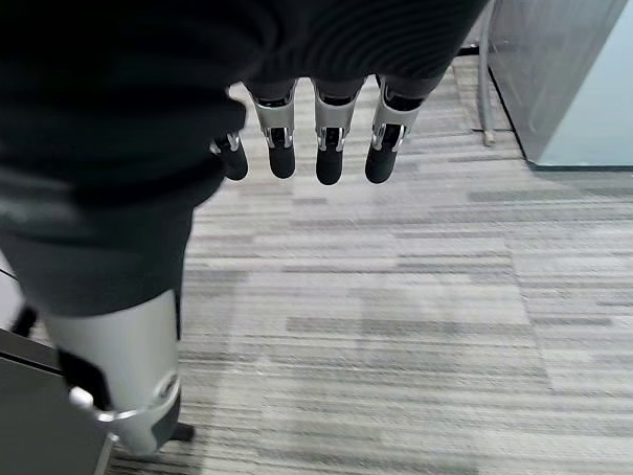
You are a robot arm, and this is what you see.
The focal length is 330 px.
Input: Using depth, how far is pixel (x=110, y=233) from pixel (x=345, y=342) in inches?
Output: 22.5
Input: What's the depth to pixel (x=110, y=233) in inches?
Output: 2.1
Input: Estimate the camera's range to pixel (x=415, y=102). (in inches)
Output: 4.6
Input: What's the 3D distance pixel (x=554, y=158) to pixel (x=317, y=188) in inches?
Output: 20.1
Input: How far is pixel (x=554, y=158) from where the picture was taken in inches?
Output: 28.8
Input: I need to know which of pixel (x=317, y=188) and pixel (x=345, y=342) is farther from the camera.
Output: pixel (x=317, y=188)
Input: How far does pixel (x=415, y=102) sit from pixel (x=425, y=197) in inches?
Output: 26.4
